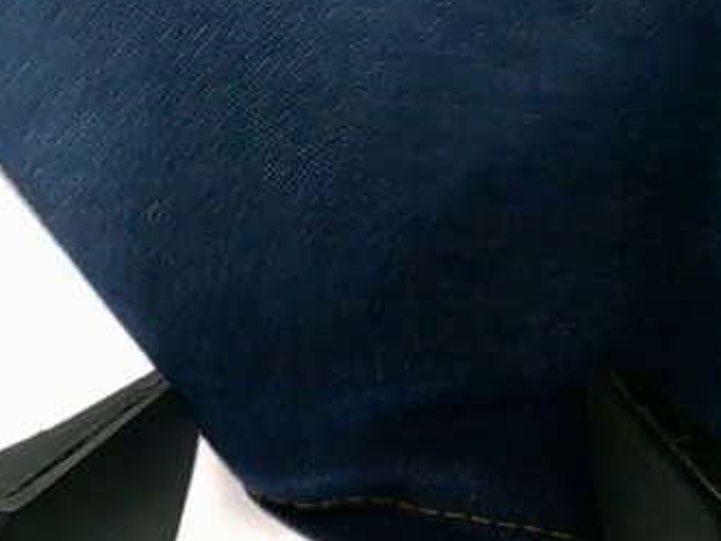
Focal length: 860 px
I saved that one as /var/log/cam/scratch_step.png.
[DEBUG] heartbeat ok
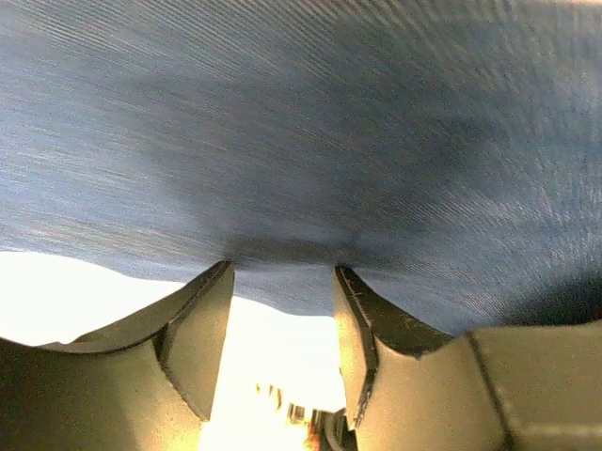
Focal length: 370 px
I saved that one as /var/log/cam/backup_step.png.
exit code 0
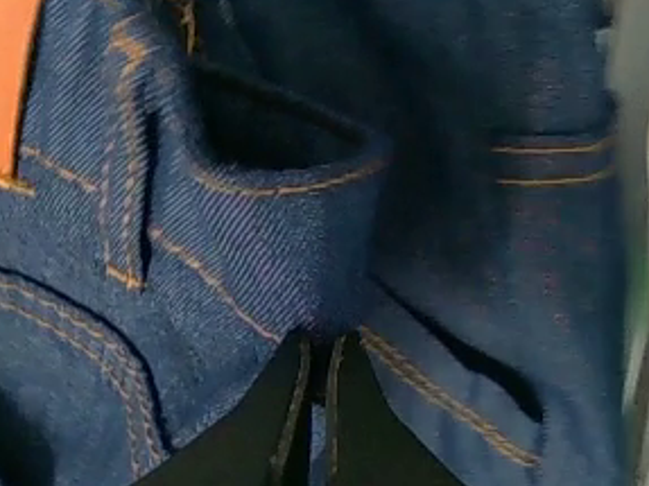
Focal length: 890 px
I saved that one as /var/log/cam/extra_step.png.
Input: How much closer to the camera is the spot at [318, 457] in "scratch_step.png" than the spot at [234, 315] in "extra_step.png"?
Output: 2.4 cm.
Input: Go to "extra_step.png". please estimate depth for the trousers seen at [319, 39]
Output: 19.7 cm.
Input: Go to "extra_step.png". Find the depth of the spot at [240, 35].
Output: 20.3 cm.
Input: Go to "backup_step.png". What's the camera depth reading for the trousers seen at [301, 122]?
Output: 8.7 cm.
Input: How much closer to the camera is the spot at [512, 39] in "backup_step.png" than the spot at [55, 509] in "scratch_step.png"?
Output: 3.7 cm.
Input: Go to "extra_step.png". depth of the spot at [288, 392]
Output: 11.5 cm.
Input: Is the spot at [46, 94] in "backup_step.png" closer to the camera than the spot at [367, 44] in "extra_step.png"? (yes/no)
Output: Yes.
